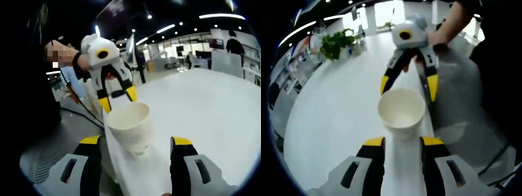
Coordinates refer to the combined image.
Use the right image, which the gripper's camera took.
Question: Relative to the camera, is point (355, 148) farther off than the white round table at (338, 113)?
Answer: Nope

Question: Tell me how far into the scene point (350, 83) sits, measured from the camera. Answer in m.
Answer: 0.359

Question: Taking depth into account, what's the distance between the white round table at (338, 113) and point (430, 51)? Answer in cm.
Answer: 34.6

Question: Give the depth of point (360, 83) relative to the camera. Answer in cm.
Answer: 35.0

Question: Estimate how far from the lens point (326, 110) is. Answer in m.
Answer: 0.269

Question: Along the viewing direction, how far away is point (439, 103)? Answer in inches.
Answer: 9.8

